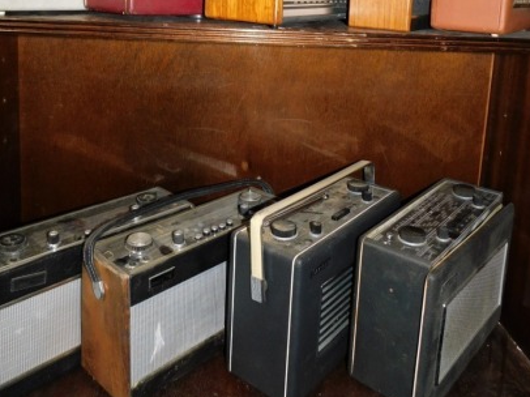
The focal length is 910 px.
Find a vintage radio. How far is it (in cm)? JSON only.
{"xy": [300, 284], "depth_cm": 92.3}
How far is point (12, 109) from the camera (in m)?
1.157
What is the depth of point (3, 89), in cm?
112.9
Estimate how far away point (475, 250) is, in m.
0.983
